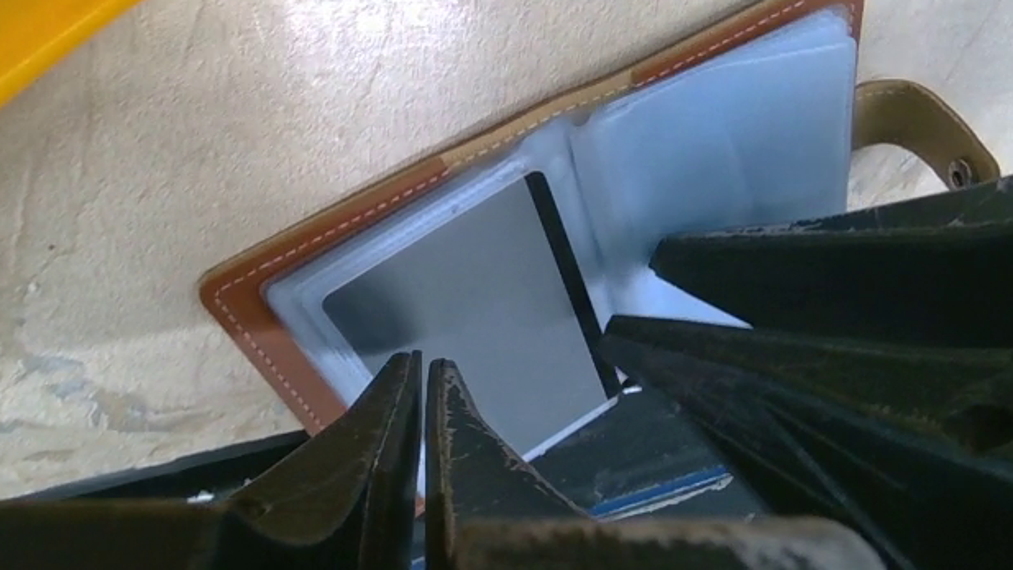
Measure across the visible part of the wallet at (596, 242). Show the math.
Actual size ≈ 17.6 cm
Edges: (291, 407), (896, 81)
Size in pixels = √((896 − 291)² + (407 − 81)²) = 687 px
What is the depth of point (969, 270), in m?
0.130
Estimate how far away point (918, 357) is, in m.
0.116
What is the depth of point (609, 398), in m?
0.200
